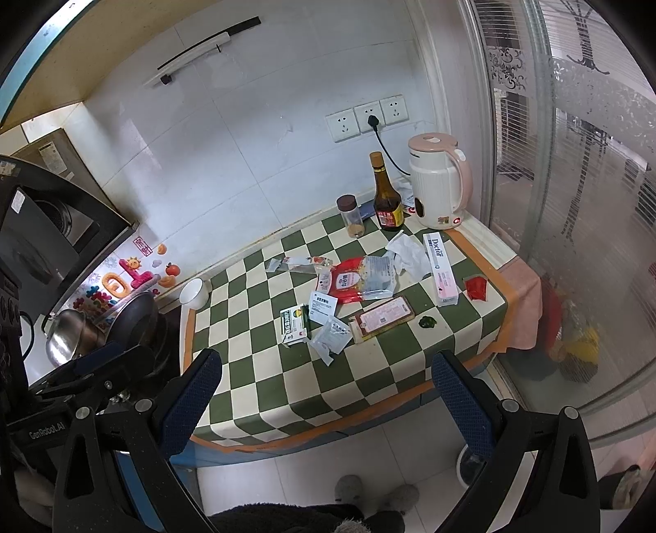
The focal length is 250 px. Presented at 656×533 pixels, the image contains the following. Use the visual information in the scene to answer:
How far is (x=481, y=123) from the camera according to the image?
20.35 inches

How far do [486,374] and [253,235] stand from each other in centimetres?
121.7

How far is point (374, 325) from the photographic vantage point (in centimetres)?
51.8

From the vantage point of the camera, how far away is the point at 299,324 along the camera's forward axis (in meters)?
0.58

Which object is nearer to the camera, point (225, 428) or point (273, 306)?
point (225, 428)

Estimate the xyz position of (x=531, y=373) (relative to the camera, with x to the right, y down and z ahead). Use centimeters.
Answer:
(82.0, 37.9, 70.5)

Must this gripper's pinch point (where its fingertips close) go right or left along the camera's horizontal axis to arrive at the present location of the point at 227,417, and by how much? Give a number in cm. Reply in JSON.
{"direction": "left", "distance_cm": 22.4}

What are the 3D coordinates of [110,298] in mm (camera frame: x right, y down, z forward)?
(-863, 80, 751)

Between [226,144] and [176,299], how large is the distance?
586mm

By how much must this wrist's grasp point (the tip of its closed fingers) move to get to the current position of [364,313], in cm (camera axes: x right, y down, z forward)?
(8.5, 4.0, 41.3)

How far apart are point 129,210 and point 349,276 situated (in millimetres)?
695

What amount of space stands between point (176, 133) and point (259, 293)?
0.52 metres

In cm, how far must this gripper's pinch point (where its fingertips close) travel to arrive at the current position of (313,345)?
42.6

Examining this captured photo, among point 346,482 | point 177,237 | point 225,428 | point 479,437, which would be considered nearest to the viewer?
point 479,437

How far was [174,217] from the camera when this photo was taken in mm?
668

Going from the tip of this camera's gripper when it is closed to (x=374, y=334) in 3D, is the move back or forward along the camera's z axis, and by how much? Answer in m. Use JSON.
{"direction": "forward", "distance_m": 0.384}

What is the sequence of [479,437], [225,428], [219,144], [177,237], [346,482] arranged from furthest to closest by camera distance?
[346,482] → [177,237] → [219,144] → [225,428] → [479,437]

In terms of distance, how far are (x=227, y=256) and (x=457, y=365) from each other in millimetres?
836

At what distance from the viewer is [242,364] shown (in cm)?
57.2

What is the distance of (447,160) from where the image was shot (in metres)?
0.49

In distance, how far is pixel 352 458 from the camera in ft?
3.08

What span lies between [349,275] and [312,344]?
203 millimetres

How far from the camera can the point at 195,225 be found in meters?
0.71

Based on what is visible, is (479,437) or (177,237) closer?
(479,437)

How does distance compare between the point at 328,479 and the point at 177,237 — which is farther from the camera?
the point at 328,479

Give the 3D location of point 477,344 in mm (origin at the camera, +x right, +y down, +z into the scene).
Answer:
(357, 155, 502)

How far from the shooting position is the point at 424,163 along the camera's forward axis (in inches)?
20.60
